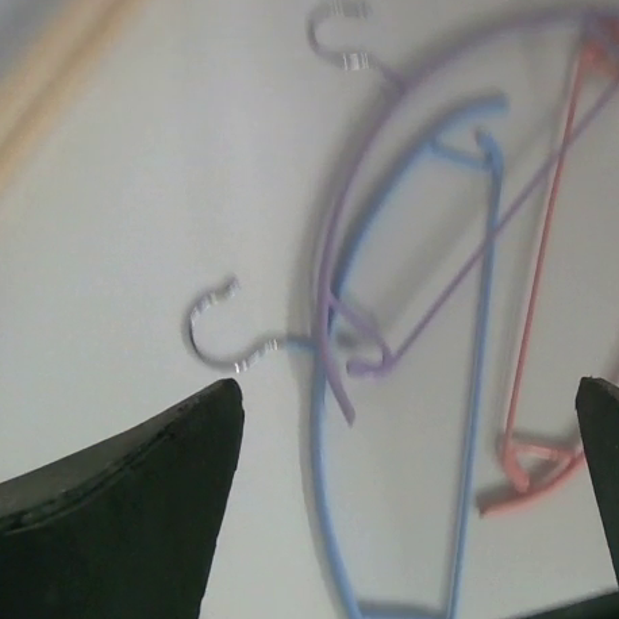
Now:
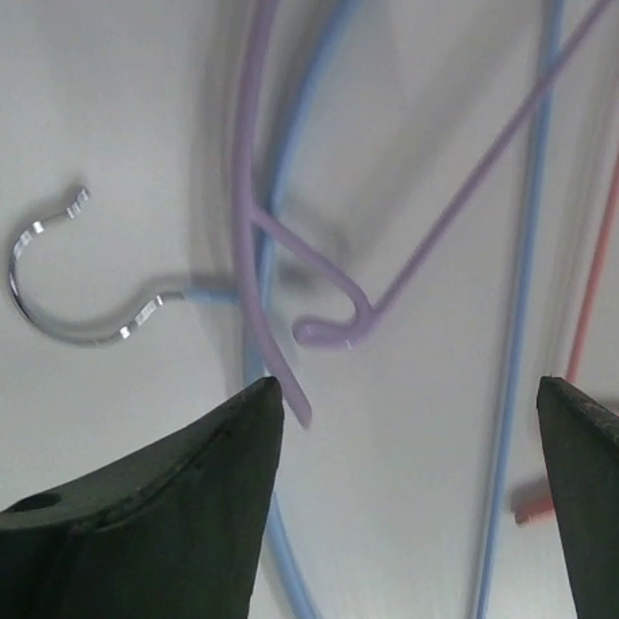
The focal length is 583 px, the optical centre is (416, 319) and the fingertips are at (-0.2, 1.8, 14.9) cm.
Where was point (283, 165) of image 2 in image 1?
[347, 272]
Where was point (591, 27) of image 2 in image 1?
[516, 211]
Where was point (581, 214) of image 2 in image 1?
[514, 317]
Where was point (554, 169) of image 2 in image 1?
[497, 289]
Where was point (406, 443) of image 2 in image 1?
[409, 449]
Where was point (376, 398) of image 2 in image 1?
[393, 414]
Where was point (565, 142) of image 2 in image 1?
[503, 274]
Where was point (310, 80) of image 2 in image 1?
[363, 230]
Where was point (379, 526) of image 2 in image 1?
[390, 507]
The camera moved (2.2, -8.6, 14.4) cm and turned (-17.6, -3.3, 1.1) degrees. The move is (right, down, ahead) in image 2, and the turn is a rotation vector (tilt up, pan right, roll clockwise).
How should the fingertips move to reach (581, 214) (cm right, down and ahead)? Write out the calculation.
Same point in image 1: (514, 317)
Lens distortion: small
Corrected for the turn = (514, 317) rotated by (17.6, 3.3, -1.1) degrees = (553, 128)
Disparity in y = 128 - 214 = -86 px
Pixels from centre = 128 - 319 = -191 px
Depth = (focal length * move down - pixels from centre * move ahead) / disparity = (583 * (-8.6) - (-191) * 14.4) / (-86) = (-5013.8 - (-2750.4)) / (-86) = -2263.4 / (-86) = 26.3 cm
Right of the camera = (x - centre x) * depth / focal length = (581 - 416) * 26.3 / 583 = 7.4 cm
Down from the camera = (y - centre y) * depth / focal length = (214 - 319) * 26.3 / 583 = -4.7 cm
From the fingertips = (right, down, depth) - fingertips = (7.4, -4.7, 26.3) - (-0.2, 1.8, 14.9) = (7.6, -6.5, 11.4) cm
Would the fingertips close on that exact spot? no
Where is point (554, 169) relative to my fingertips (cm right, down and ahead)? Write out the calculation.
Same point in image 1: (497, 289)
Lens distortion: small
Corrected for the turn = (497, 289) rotated by (17.6, 3.3, -1.1) degrees = (536, 97)
Disparity in y = 97 - 169 = -72 px
Pixels from centre = 97 - 319 = -222 px
Depth = (focal length * move down - pixels from centre * move ahead) / disparity = (583 * (-8.6) - (-222) * 14.4) / (-72) = (-5013.8 - (-3196.8)) / (-72) = -1817 / (-72) = 25.2 cm
Right of the camera = (x - centre x) * depth / focal length = (554 - 416) * 25.2 / 583 = 6.0 cm
Down from the camera = (y - centre y) * depth / focal length = (169 - 319) * 25.2 / 583 = -6.5 cm
From the fingertips = (right, down, depth) - fingertips = (6.0, -6.5, 25.2) - (-0.2, 1.8, 14.9) = (6.2, -8.3, 10.3) cm
Would the fingertips close on that exact spot? no
